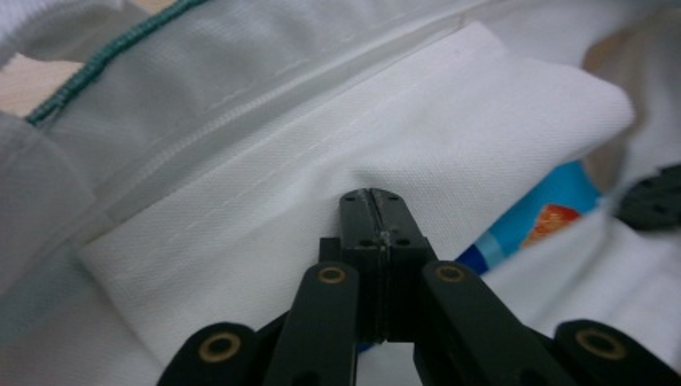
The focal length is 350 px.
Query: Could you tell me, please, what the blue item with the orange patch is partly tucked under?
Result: A fold of white fabric
Query: What's the camera's distance to point (119, 344)?
Result: 98 mm
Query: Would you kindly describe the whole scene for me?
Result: A black robotic gripper, its jaws closed, points into folds of white and pale fabric. A blue item with an orange-red patch peeks out from beneath the cloth on the right, and another dark part is visible at the right edge. A teal cord or edging runs along the fabric at the upper left, near a glimpse of a light wood-coloured surface.
Query: With point (81, 187) as zero, what's the depth of the blue packet @ (538, 221)?
Result: 52 mm
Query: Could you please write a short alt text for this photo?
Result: A black gripper with closed jaws reaches over crumpled white fabric.
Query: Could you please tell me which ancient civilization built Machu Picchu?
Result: The Inca
